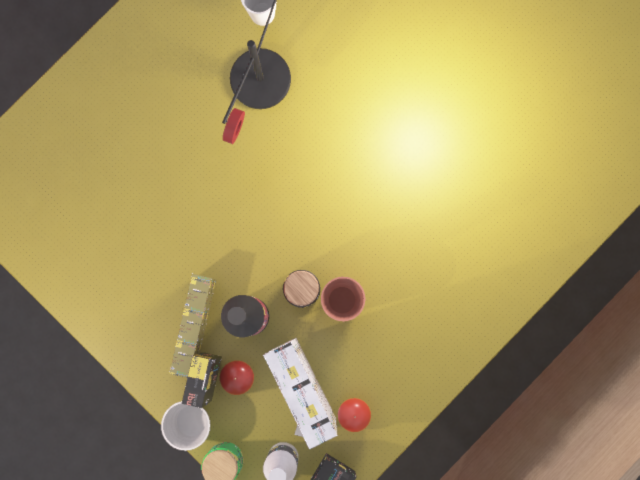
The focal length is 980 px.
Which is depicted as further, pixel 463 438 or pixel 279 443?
pixel 463 438

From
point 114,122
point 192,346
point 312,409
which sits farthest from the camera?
point 114,122

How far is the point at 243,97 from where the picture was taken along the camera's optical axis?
1949 millimetres

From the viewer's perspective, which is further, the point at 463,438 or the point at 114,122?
the point at 463,438

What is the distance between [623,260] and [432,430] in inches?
28.40

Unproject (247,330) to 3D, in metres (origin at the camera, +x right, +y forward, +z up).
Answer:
(-0.127, 1.717, -0.159)

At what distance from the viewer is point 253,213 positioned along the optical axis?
194.5 cm

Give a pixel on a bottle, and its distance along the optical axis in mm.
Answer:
(244, 316), 1628 mm

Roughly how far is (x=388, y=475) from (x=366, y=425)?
0.906 m

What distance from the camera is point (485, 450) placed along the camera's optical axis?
2.553 meters

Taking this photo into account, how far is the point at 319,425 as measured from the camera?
5.291ft

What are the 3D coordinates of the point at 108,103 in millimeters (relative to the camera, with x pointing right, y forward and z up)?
(-425, 1964, 274)

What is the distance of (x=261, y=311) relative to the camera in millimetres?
1738

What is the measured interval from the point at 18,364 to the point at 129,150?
1.059 m

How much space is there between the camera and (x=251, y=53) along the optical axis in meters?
1.746

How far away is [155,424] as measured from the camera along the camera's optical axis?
2731 mm

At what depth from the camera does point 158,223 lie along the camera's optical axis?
1944mm

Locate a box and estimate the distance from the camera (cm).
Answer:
(302, 393), 161.7 cm

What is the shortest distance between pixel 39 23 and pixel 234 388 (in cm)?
147.4
